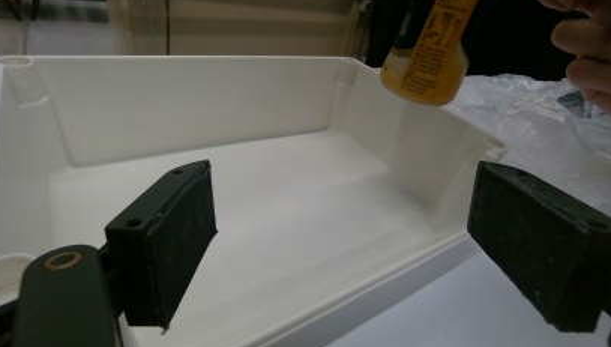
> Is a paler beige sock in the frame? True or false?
False.
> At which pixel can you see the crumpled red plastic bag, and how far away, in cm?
Not found.
